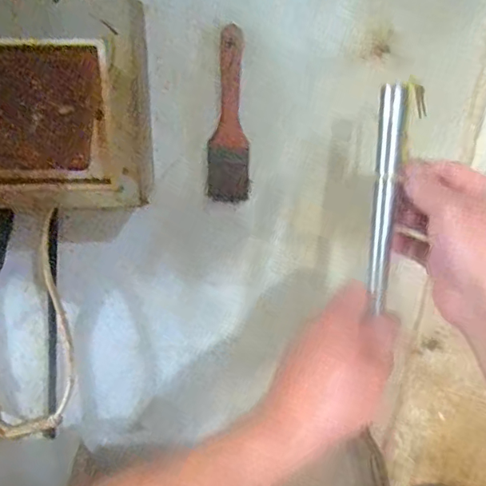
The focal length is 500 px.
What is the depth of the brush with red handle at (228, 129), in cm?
53.2
